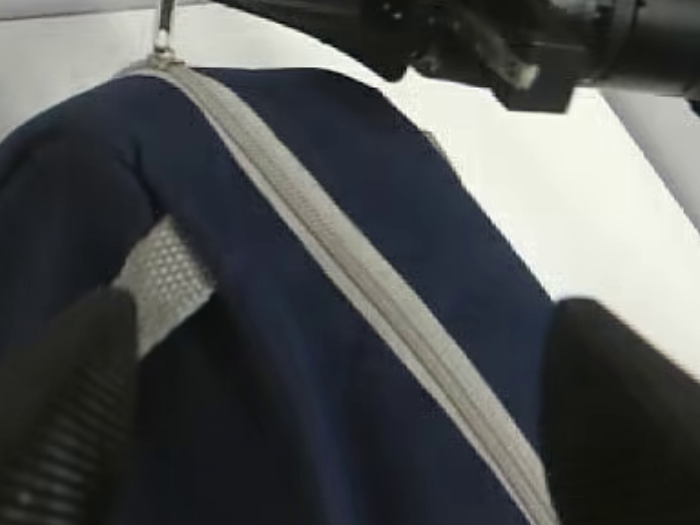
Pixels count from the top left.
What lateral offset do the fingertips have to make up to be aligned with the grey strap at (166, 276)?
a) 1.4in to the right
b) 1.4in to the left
b)

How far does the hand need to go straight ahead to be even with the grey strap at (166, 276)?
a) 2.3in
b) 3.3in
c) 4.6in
a)

